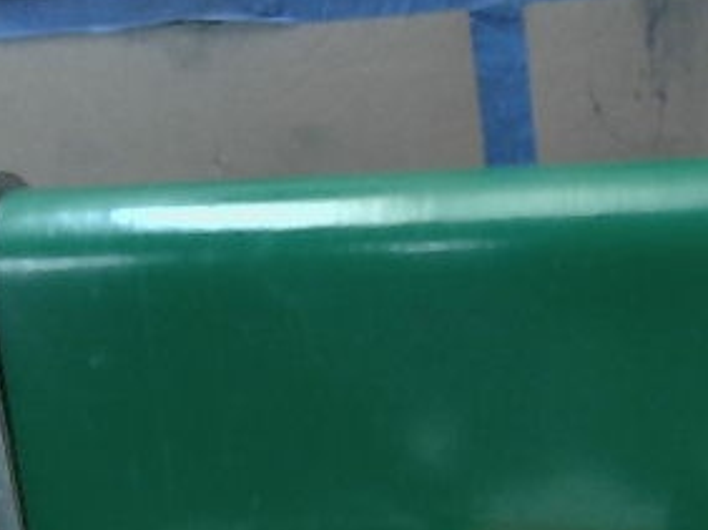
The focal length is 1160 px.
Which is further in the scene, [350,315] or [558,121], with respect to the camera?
[558,121]

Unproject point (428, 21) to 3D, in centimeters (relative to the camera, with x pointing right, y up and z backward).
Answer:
(1.4, 4.7, -22.8)

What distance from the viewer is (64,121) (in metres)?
0.245

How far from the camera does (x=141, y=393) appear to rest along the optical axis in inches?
6.91

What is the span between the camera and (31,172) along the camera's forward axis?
0.248m

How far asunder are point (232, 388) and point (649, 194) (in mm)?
67

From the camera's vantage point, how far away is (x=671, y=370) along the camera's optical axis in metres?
0.163

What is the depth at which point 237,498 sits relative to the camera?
17.7 centimetres

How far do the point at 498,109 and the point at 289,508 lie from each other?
0.307ft

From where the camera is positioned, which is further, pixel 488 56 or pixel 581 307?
pixel 488 56

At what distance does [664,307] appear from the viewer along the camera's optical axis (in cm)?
16.1

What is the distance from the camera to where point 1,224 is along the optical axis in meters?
0.177

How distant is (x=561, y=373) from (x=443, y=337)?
0.018 m

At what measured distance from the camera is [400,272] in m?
0.166

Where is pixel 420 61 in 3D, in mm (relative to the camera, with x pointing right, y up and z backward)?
(13, 39, -230)

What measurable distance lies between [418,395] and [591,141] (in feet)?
0.264

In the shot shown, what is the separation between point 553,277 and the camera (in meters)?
0.163

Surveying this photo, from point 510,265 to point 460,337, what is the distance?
0.013 metres

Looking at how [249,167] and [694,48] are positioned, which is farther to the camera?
[249,167]

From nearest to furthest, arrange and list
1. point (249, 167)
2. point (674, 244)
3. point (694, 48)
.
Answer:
point (674, 244)
point (694, 48)
point (249, 167)

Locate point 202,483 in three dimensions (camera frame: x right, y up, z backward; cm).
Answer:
(-2.3, -3.3, -17.7)

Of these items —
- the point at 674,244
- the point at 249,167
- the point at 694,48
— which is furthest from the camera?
the point at 249,167

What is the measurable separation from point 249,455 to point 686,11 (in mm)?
118
